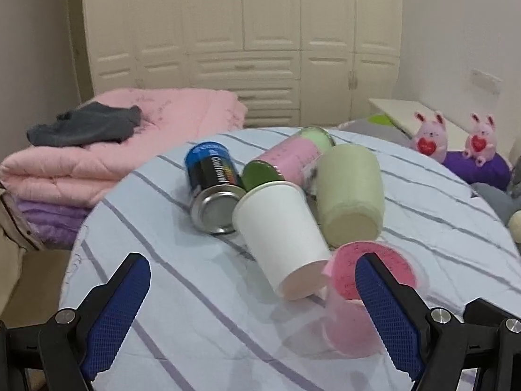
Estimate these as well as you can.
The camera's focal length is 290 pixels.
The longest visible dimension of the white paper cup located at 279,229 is 10.3 cm.
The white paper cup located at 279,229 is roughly 5.8 cm across.
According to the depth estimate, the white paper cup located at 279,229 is 22.4 cm from the camera.
